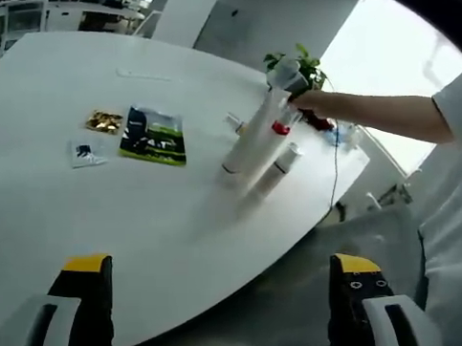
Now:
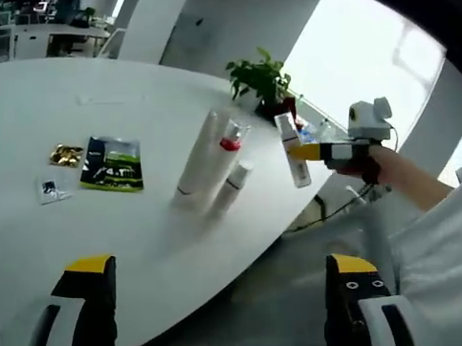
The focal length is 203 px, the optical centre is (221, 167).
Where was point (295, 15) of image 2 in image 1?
[331, 16]
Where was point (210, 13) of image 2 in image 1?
[247, 6]
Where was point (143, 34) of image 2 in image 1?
[178, 20]
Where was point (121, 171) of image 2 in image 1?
[163, 143]
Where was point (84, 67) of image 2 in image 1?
[122, 42]
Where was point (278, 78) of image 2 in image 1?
[314, 76]
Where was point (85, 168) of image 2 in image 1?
[125, 136]
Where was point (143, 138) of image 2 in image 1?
[185, 114]
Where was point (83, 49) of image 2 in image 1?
[115, 29]
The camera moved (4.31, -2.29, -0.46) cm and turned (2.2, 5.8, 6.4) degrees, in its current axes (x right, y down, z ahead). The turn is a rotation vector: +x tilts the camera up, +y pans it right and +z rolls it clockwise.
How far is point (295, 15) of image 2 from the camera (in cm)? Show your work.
In image 1: (331, 16)
Lens distortion: too large to triangulate
Depth ≈ 200.8 cm
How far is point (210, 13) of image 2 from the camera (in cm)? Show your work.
In image 1: (247, 6)
Lens distortion: too large to triangulate
Depth ≈ 263.9 cm
